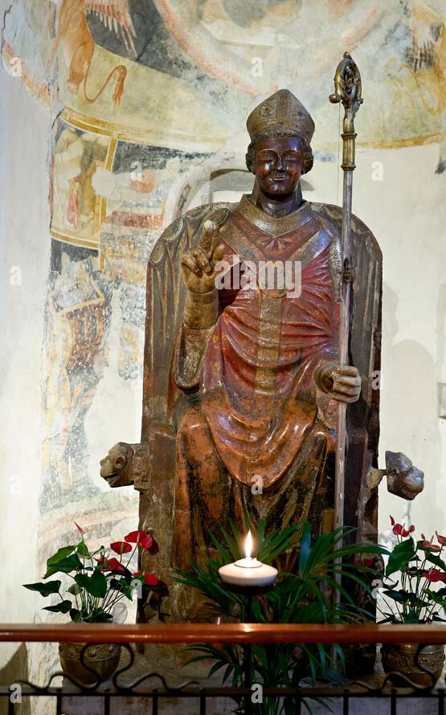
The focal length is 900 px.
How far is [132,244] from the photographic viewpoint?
783 cm

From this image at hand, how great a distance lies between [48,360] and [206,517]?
2.63m

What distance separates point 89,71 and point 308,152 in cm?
274

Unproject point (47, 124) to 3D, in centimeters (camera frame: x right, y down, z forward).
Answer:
(-131, -174, 670)

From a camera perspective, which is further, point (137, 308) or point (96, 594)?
point (137, 308)

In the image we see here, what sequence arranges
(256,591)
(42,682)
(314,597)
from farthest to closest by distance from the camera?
(42,682) > (314,597) > (256,591)

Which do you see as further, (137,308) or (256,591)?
(137,308)

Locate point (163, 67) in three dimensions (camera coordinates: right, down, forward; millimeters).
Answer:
(-507, -2473, 7607)

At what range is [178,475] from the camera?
486 centimetres

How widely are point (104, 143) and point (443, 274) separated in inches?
120

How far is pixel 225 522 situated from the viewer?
4.82m

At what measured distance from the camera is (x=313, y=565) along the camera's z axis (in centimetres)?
354

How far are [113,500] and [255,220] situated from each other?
3.46 meters

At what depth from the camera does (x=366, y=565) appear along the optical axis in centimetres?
449

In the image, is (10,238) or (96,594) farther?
(10,238)

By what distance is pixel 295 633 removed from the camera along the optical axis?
2.64 metres

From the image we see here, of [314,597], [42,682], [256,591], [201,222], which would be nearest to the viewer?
[256,591]

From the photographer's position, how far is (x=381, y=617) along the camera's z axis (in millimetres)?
8718

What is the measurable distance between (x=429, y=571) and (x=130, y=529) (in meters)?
3.74

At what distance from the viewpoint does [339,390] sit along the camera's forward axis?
449 centimetres

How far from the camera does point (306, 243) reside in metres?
5.20

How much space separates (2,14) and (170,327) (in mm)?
2149

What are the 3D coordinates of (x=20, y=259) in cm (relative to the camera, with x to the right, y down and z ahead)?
(-140, -68, 630)
